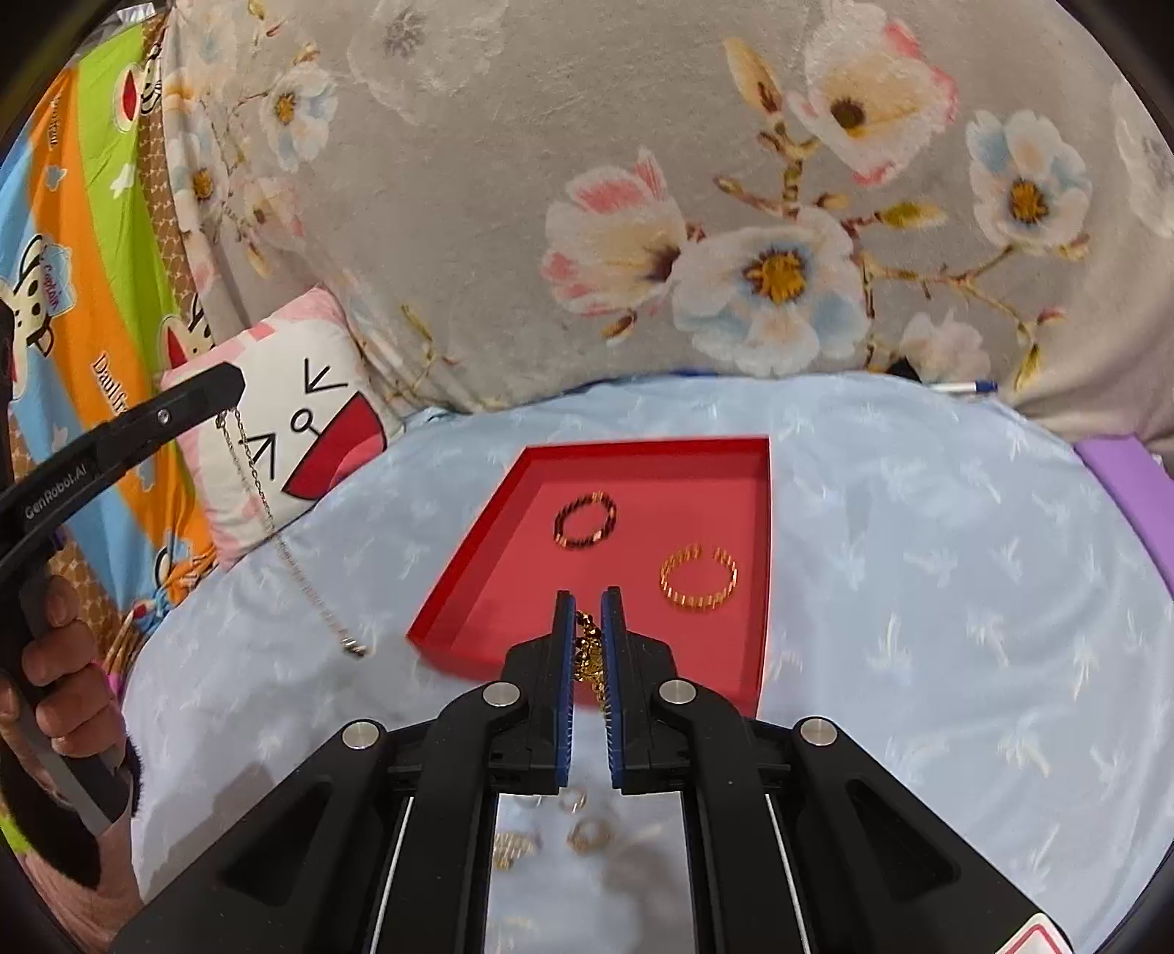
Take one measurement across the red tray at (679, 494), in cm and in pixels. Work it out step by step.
Physical span ≈ 25.0 cm
Edge pixels: (464, 538), (768, 578)
Span in pixels = sqrt((768 - 464)^2 + (578 - 538)^2) = 307 px
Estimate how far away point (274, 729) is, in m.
0.295
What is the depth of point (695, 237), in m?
0.406
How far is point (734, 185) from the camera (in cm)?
34.5
